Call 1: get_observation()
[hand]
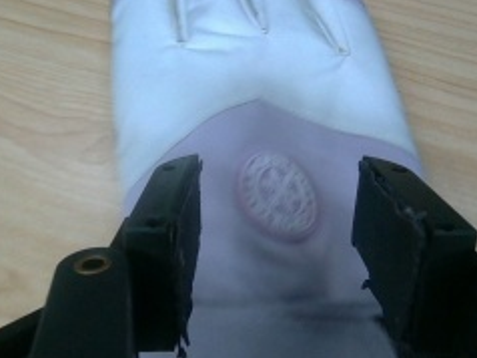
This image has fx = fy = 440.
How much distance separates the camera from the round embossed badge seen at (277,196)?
111 millimeters.
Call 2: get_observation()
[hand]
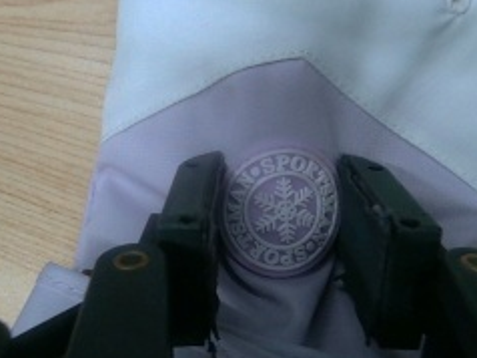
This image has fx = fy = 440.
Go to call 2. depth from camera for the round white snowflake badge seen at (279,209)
91 millimeters.
